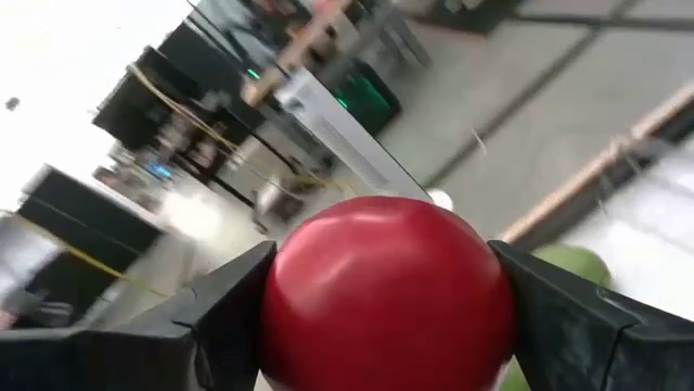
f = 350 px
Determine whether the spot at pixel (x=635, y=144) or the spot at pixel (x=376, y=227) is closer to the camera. The spot at pixel (x=376, y=227)
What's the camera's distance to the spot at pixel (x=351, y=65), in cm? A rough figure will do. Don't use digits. Two hundred fifty-seven centimetres
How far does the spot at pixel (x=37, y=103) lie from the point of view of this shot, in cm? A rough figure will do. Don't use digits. Three hundred sixty-nine centimetres
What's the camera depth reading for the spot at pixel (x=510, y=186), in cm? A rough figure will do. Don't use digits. One hundred fifty-four centimetres
